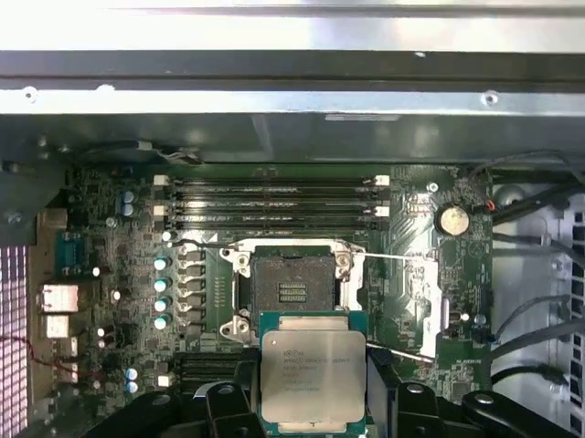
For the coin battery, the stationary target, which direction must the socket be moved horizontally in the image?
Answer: right
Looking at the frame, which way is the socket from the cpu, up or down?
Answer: up
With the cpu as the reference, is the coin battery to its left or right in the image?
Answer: right
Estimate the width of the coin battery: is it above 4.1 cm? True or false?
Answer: false
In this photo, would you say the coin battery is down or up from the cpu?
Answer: up
